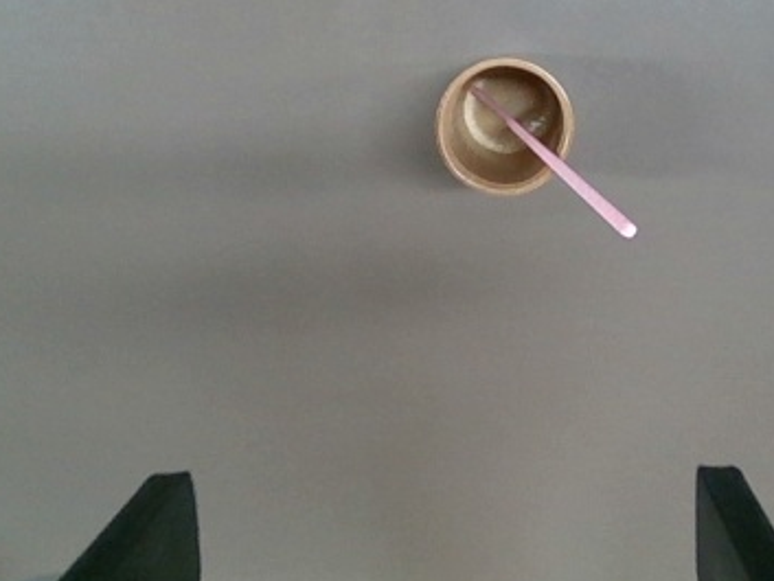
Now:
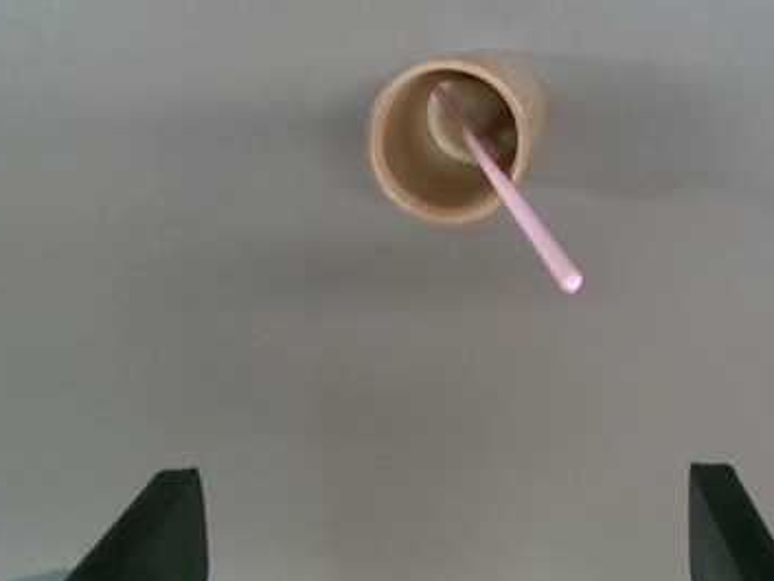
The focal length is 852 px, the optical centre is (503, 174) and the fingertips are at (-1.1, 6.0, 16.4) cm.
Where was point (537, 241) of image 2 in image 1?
[593, 203]
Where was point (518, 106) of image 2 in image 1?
[564, 95]
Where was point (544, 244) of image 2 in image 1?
[600, 205]
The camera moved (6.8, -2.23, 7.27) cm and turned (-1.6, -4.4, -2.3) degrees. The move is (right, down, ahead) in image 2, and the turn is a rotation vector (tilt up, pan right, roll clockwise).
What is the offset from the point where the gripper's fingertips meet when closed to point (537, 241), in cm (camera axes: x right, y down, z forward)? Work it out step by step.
In image 1: (593, 203)
Lens distortion: small
Corrected for the turn = (593, 203) rotated by (1.6, 4.4, 2.3) degrees = (659, 184)
Disparity in x = 659 - 537 = 122 px
Pixels from centre = 659 - 503 = 156 px
Depth = (focal length * move right - pixels from centre * move ahead) / disparity = (852 * 6.8 - 156 * 7.27) / 122 = (5793.6 - 1134.12) / 122 = 4659.48 / 122 = 38.2 cm
Right of the camera = (x - centre x) * depth / focal length = (537 - 503) * 38.2 / 852 = 1.5 cm
Down from the camera = (y - centre y) * depth / focal length = (241 - 174) * 38.2 / 852 = 3.0 cm
From the fingertips = (right, down, depth) - fingertips = (1.5, 3.0, 38.2) - (-1.1, 6.0, 16.4) = (2.6, -3.0, 21.8) cm
Between the fingers? no
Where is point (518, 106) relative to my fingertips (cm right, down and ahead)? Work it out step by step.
In image 1: (564, 95)
Lens distortion: small
Corrected for the turn = (564, 95) rotated by (1.6, 4.4, 2.3) degrees = (634, 74)
Disparity in x = 634 - 518 = 116 px
Pixels from centre = 634 - 503 = 131 px
Depth = (focal length * move right - pixels from centre * move ahead) / disparity = (852 * 6.8 - 131 * 7.27) / 116 = (5793.6 - 952.37) / 116 = 4841.23 / 116 = 41.7 cm
Right of the camera = (x - centre x) * depth / focal length = (518 - 503) * 41.7 / 852 = 0.7 cm
Down from the camera = (y - centre y) * depth / focal length = (106 - 174) * 41.7 / 852 = -3.3 cm
From the fingertips = (right, down, depth) - fingertips = (0.7, -3.3, 41.7) - (-1.1, 6.0, 16.4) = (1.8, -9.3, 25.3) cm
Between the fingers? no
